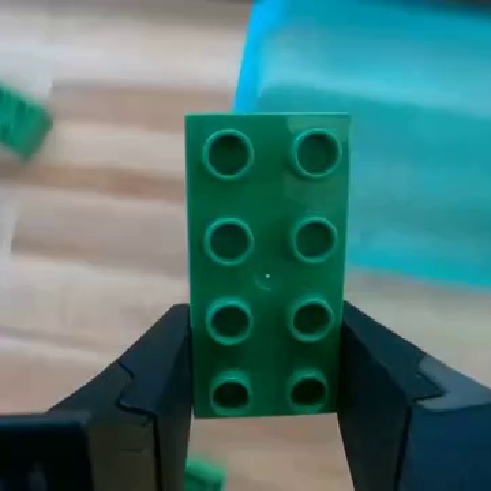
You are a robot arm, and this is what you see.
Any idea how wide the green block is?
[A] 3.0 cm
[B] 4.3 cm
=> [A]
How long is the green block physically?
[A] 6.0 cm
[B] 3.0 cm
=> [A]
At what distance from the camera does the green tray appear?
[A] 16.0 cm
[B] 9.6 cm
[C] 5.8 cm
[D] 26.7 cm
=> [D]
